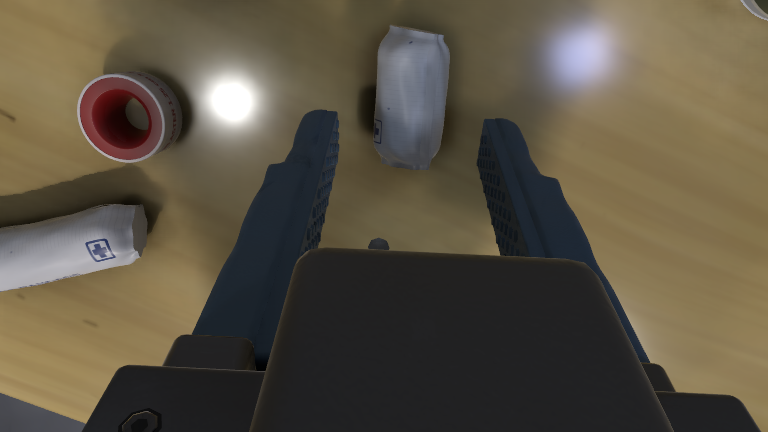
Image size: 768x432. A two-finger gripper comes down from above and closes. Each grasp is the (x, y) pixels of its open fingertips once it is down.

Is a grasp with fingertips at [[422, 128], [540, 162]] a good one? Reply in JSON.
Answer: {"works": false, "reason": "finger_hits_object"}

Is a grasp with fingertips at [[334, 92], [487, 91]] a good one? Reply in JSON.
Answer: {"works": true}

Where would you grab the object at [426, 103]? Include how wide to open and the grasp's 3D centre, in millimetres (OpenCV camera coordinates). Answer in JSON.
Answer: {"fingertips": [[347, 92], [471, 106]], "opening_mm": 48, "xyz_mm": [10, -45, 192]}

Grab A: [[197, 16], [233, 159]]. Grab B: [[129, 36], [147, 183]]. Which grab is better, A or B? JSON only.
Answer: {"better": "B", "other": "misses"}

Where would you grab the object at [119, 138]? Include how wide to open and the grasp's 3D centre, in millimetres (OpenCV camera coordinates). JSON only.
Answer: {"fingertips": [[108, 44], [166, 178]], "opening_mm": 55, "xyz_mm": [-98, -41, 199]}

